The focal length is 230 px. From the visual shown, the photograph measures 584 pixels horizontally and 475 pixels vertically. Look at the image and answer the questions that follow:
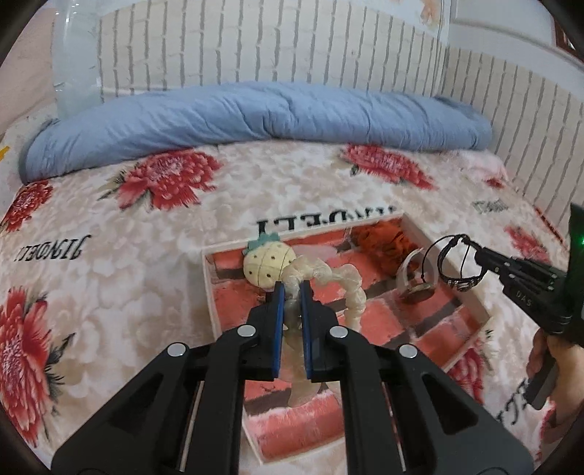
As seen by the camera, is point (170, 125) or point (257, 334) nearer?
point (257, 334)

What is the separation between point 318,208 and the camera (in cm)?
39.1

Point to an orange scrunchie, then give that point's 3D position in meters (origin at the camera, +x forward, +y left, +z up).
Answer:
(383, 238), at (0.283, -0.121, -0.007)

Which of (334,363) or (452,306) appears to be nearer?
(334,363)

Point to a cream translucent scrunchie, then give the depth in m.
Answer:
(339, 277), 0.144 m

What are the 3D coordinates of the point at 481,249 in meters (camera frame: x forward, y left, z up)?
(0.193, -0.221, -0.020)

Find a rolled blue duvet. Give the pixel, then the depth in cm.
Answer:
(255, 117), 54.7 cm

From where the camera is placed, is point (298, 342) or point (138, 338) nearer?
point (298, 342)

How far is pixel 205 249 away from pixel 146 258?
0.105 metres

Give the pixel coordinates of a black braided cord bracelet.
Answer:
(454, 268)

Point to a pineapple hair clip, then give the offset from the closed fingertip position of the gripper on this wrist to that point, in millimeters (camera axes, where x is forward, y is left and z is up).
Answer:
[268,262], offset (110, 25, 2)

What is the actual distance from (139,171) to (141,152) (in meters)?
0.088

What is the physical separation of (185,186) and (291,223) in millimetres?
231

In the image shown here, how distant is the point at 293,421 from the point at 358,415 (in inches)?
6.74

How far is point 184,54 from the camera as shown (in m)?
0.640

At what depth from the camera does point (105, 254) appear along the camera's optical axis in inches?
10.21

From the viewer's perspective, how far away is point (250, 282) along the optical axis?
0.797 feet

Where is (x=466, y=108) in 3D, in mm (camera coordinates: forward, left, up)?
(742, -876, 623)

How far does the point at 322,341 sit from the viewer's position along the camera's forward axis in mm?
73

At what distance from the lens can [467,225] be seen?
1.337 feet

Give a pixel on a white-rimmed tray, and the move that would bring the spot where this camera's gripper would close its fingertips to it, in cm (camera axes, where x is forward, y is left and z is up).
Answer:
(208, 289), offset (8.4, 8.5, -2.3)

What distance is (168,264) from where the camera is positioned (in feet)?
0.875

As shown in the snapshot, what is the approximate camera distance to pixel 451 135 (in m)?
0.676
